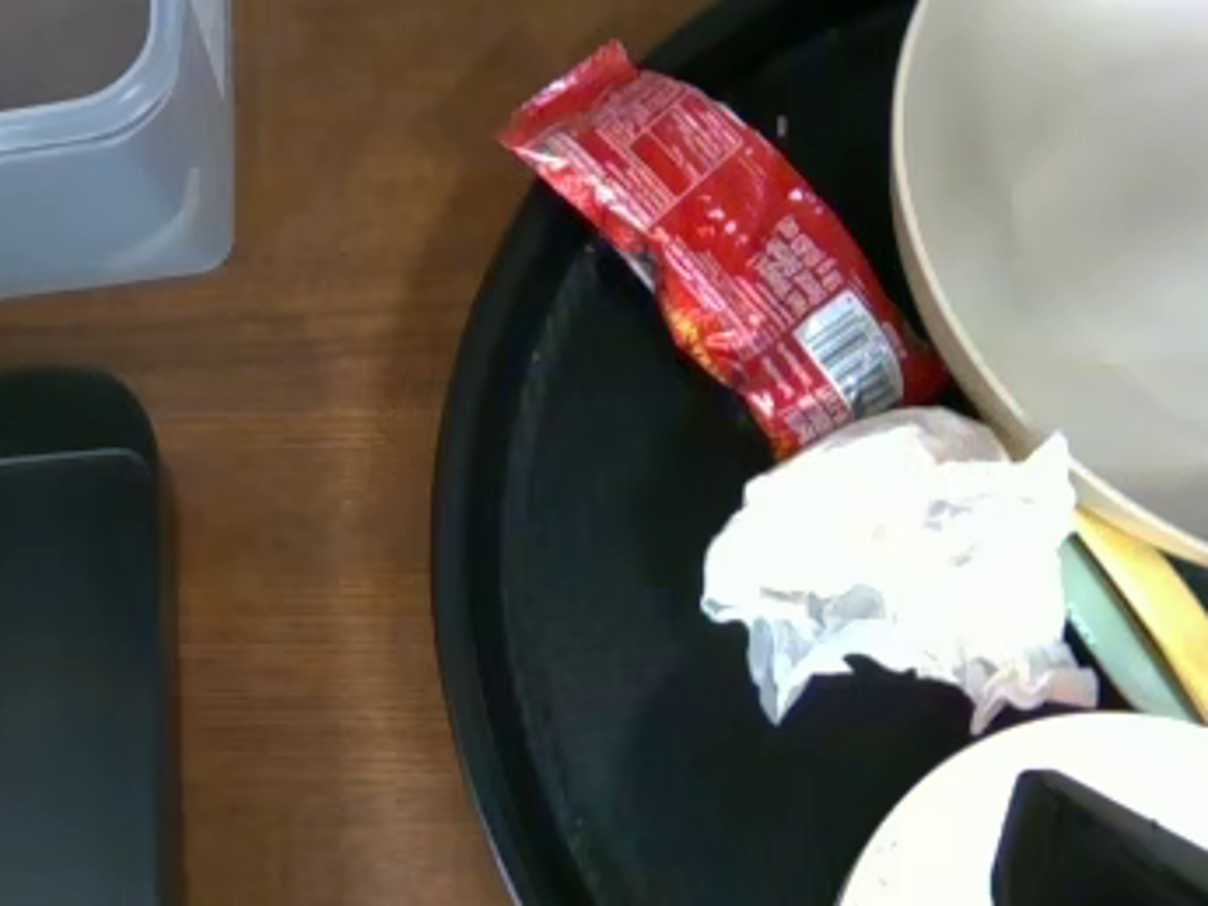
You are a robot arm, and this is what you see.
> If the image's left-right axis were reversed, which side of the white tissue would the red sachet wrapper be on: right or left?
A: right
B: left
A: right
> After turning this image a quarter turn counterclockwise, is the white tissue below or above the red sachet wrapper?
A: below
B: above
B: above
